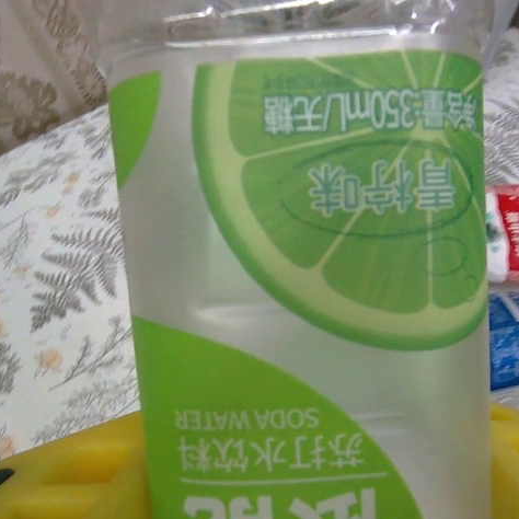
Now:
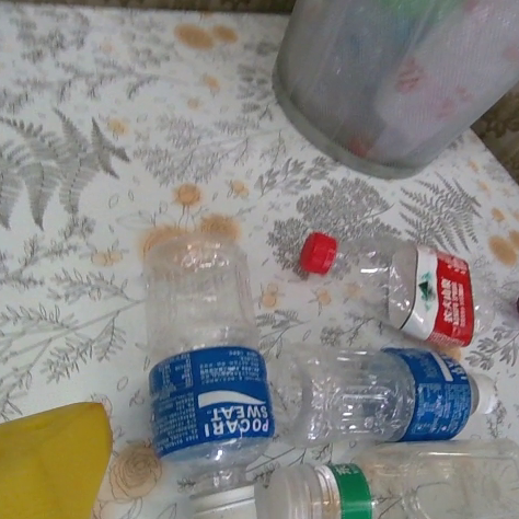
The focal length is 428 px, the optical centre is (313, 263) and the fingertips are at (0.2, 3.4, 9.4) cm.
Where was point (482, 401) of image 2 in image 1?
out of view
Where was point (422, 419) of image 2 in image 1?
[501, 366]
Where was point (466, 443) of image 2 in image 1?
out of view
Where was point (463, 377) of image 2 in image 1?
out of view
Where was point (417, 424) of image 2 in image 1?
[498, 371]
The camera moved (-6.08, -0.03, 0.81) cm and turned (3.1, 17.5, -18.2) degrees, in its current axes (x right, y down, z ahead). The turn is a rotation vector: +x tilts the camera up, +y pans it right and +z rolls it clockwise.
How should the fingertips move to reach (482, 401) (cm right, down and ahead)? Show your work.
Same point in image 1: out of view, so can't triangulate
Depth by eye ≈ 30.2 cm
Right of the camera = (x − centre x) × depth / focal length = (482 − 313) × 30.2 / 428 = 11.9 cm
Down from the camera = (y − centre y) × depth / focal length = (401 − 263) × 30.2 / 428 = 9.7 cm
Offset = (right, down, depth) − fingertips = (11.9, 9.7, 30.2) − (0.2, 3.4, 9.4) = (11.7, 6.3, 20.8) cm
Between the fingers? no
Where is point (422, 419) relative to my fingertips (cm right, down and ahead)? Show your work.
Same point in image 1: (501, 366)
Lens distortion: small
Without the rotation = (501, 366) rotated by (-3.1, -17.5, 18.2) degrees = (322, 414)
Disparity in x = 322 − 422 = -100 px
Pixels from centre = 322 − 313 = 9 px
Depth = (focal length × move right − pixels from centre × move ahead) / disparity = (428 × (-6.08) − 9 × 0.81) / (-100) = (-2602.24 − 7.29) / (-100) = -2609.53 / (-100) = 26.1 cm
Right of the camera = (x − centre x) × depth / focal length = (422 − 313) × 26.1 / 428 = 6.6 cm
Down from the camera = (y − centre y) × depth / focal length = (419 − 263) × 26.1 / 428 = 9.5 cm
Offset = (right, down, depth) − fingertips = (6.6, 9.5, 26.1) − (0.2, 3.4, 9.4) = (6.4, 6.1, 16.7) cm
Between the fingers? no
